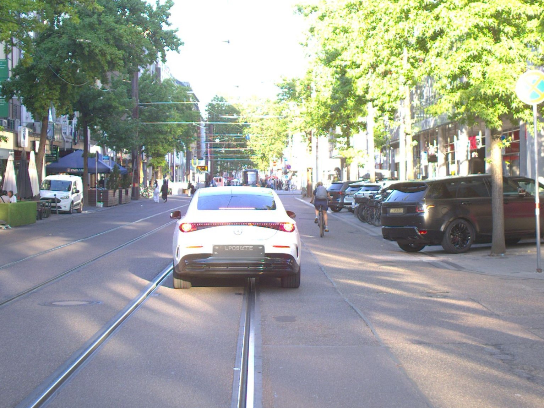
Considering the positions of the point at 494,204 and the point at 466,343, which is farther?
the point at 494,204

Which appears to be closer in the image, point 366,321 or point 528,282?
point 366,321

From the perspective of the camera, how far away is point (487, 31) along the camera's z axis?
83.6ft

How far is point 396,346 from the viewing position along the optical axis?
1152 centimetres

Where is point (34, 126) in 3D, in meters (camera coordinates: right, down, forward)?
(-12.13, -3.94, 62.06)

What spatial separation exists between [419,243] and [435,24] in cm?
482

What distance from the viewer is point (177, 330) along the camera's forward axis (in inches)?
498

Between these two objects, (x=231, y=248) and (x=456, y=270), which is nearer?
(x=231, y=248)

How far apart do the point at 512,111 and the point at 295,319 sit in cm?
1328

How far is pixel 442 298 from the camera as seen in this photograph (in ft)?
54.9

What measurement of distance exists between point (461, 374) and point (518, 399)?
3.28ft

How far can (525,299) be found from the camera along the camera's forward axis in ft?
53.0

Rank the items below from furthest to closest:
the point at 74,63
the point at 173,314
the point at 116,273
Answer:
the point at 74,63 → the point at 116,273 → the point at 173,314

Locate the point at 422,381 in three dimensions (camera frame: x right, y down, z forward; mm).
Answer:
(1174, 1376, 9538)

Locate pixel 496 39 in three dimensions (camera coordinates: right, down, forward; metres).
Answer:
(4.71, -3.43, 25.56)

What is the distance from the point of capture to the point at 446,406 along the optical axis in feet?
27.9

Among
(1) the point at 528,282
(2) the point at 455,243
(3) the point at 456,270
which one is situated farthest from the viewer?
(2) the point at 455,243

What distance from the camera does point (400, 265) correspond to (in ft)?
76.2

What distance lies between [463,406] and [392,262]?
15.9 m

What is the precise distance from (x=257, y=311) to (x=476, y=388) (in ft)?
20.2

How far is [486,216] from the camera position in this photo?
27265 mm

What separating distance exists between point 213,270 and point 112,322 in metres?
2.98

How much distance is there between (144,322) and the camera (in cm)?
1344
